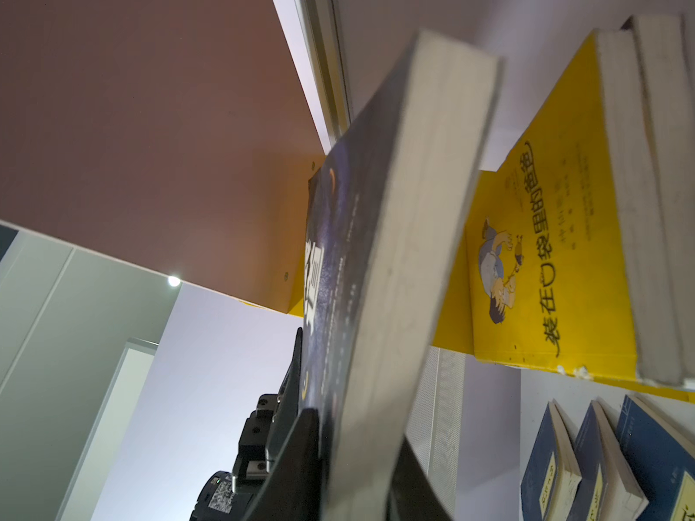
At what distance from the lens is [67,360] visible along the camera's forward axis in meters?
1.423

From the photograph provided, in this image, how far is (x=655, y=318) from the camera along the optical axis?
10.1cm

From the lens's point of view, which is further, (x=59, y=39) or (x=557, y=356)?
(x=557, y=356)

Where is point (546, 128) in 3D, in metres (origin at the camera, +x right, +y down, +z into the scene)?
(0.115, -0.072, 0.169)

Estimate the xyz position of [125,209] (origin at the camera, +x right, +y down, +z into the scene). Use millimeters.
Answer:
(-99, -21, 129)

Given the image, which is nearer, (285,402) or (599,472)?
(285,402)

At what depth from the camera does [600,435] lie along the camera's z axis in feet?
1.177

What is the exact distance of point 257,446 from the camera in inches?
9.20

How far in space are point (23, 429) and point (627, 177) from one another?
2063 mm

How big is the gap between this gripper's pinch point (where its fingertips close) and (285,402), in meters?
0.128

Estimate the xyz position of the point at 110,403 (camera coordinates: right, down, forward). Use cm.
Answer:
(-78.7, 44.6, 97.5)

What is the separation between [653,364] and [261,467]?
238mm

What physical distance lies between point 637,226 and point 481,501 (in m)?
0.734

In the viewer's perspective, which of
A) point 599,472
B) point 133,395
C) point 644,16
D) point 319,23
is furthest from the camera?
point 133,395

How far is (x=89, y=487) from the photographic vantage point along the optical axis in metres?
0.900

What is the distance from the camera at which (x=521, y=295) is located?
0.643 feet

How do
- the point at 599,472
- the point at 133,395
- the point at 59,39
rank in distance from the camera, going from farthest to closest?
the point at 133,395 > the point at 599,472 > the point at 59,39

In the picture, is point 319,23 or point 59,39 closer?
point 59,39

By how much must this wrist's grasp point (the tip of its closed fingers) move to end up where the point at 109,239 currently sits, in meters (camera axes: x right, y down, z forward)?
(-0.100, -0.057, 0.028)

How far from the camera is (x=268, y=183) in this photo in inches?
9.88

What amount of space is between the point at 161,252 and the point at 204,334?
2.503ft

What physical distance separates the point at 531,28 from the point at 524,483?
0.669m

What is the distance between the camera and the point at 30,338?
51.26 inches

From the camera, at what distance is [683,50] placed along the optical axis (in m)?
0.123

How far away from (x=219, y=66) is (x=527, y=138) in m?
0.200

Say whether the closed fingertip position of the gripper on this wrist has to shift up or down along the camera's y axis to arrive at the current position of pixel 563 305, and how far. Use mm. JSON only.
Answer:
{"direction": "up", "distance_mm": 28}

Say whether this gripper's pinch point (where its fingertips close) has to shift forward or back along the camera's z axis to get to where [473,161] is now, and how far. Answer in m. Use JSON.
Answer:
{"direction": "back", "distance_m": 0.044}
